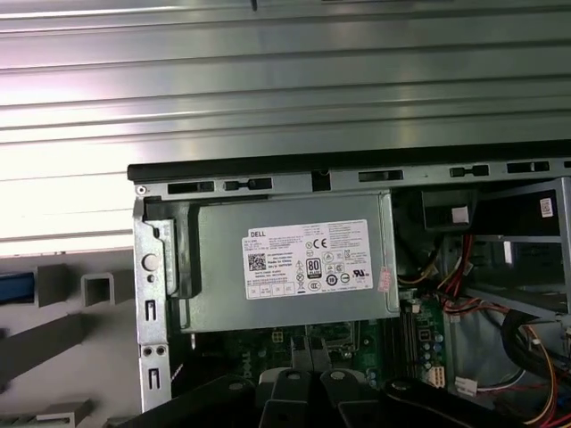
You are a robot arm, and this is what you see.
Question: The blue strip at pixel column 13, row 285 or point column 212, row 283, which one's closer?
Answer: point column 212, row 283

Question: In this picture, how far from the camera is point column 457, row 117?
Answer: 38.8cm

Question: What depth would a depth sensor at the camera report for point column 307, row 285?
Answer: 21.4cm

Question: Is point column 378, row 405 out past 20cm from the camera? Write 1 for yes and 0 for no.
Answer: 0

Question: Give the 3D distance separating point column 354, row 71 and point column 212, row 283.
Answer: 29.1cm

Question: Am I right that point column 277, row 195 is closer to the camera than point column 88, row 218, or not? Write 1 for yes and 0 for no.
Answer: 1

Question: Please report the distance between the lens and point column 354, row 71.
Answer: 38.6cm

